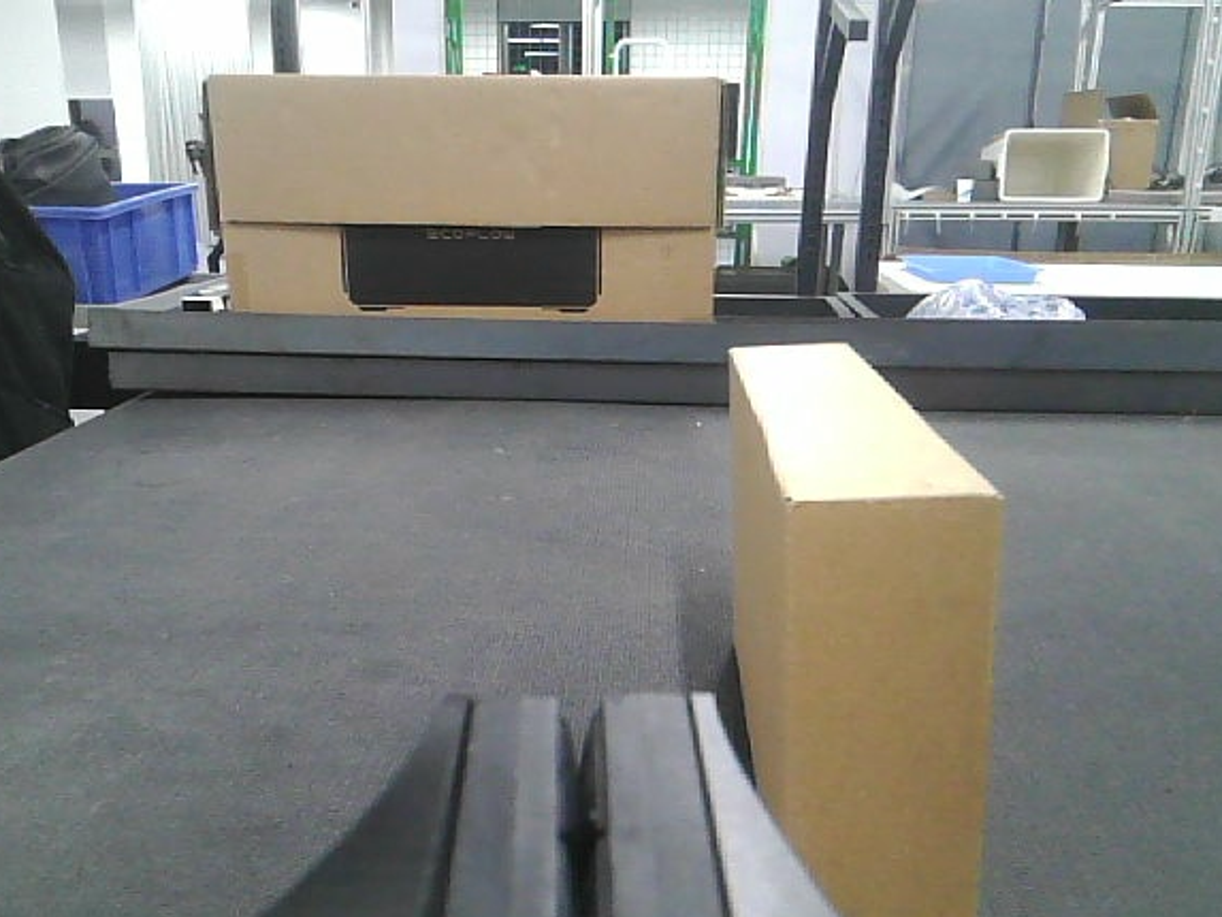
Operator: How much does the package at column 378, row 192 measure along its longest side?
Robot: Around 45.9 cm.
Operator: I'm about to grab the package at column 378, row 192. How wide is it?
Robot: Around 21.1 cm.
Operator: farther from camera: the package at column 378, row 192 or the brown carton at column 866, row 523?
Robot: The package.
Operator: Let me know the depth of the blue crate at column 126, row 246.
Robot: Around 163.5 cm.
